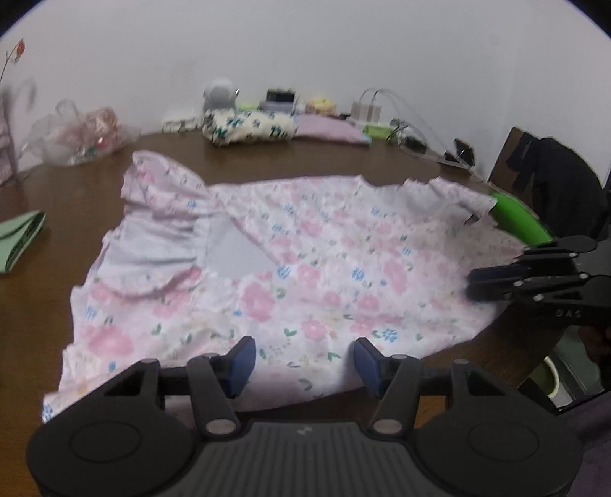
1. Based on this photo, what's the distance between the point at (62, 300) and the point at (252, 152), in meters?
0.393 m
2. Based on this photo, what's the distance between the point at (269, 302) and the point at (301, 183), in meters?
0.201 m
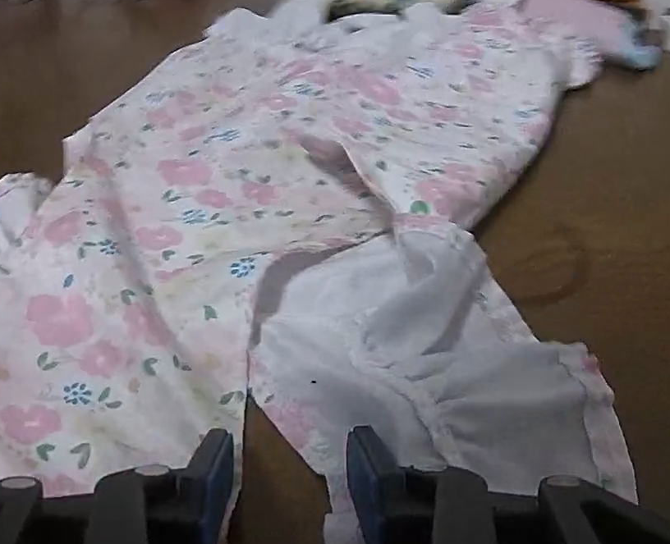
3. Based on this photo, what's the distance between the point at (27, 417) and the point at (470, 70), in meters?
0.368 m
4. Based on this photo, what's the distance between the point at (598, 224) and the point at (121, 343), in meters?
0.252 m
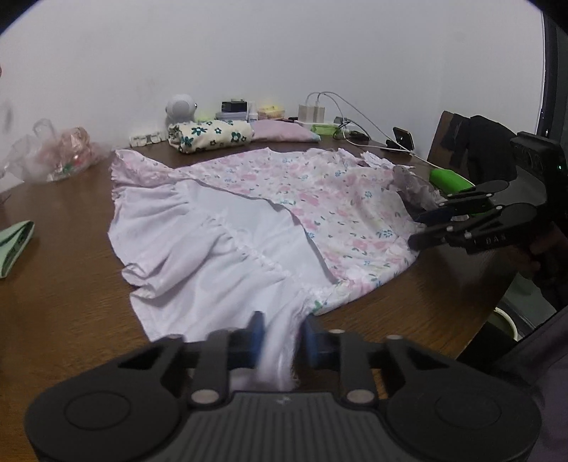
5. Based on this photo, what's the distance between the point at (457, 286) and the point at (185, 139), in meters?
0.517 m
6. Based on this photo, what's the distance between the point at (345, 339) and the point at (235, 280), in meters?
0.107 m
